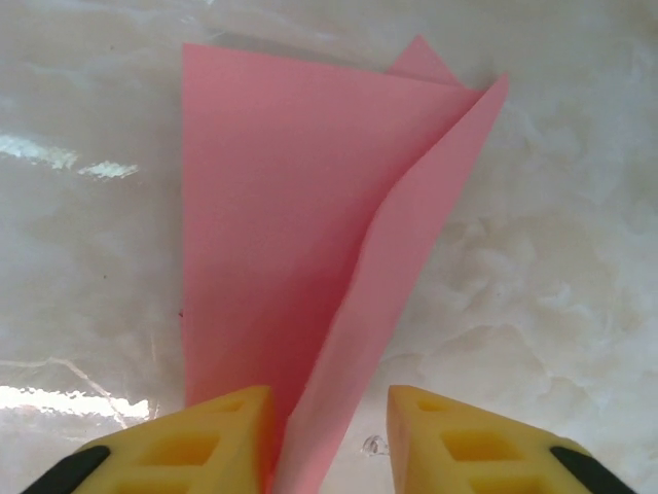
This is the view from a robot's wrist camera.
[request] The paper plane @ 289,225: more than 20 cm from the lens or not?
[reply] No
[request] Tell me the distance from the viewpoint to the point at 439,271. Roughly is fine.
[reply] 12 cm
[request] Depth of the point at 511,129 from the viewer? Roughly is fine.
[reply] 11 cm
